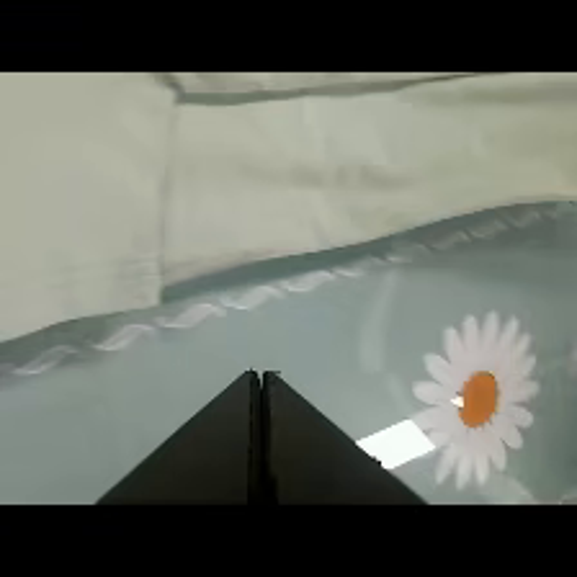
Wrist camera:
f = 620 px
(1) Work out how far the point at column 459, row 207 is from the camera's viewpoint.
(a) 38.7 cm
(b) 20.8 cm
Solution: a
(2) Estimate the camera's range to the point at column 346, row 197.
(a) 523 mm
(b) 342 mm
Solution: b
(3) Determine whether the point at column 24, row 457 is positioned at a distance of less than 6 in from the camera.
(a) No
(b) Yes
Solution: a
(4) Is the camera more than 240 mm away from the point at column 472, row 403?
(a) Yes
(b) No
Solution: a
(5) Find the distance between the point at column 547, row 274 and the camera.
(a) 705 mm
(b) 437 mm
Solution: b
